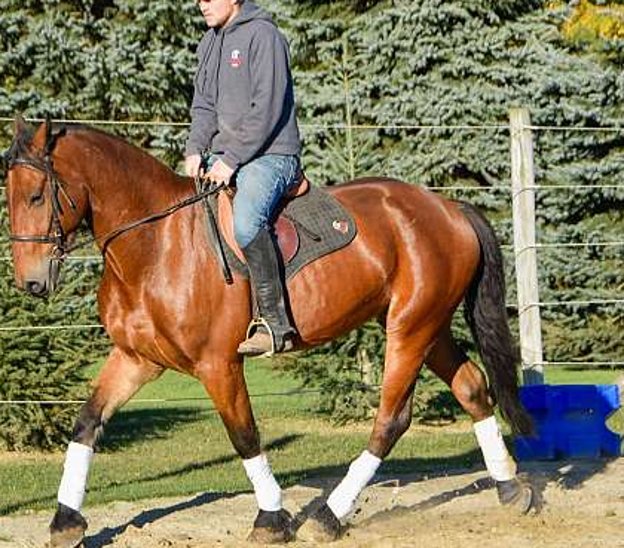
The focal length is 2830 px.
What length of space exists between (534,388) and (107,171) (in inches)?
253

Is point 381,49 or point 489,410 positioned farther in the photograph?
point 381,49

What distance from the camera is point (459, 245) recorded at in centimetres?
1590

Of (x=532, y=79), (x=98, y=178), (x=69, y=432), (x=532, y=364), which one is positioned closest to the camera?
(x=98, y=178)

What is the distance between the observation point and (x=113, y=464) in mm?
22839

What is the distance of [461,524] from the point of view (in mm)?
15415

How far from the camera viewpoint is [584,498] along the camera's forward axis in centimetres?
1695

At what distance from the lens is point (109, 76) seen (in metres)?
45.7

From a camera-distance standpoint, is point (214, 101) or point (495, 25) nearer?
point (214, 101)

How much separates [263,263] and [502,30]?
33.2m

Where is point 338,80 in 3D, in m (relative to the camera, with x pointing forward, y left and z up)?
(45.86, -0.42, 3.13)

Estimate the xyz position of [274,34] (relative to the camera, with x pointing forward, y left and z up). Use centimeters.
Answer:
(1413, 19, 119)

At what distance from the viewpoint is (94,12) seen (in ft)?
161

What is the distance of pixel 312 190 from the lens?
15.1 meters

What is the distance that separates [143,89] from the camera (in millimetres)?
46437

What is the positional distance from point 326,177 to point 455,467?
48.1 ft

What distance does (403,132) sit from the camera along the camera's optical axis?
46343 mm

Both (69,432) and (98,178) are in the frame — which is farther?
(69,432)

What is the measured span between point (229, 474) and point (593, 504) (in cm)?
467

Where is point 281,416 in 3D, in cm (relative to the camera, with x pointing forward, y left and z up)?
(2934, 32, -148)

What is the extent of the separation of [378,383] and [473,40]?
2181 cm

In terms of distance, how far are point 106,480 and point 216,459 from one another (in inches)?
75.0

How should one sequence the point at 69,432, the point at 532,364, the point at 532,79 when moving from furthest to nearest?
the point at 532,79
the point at 69,432
the point at 532,364
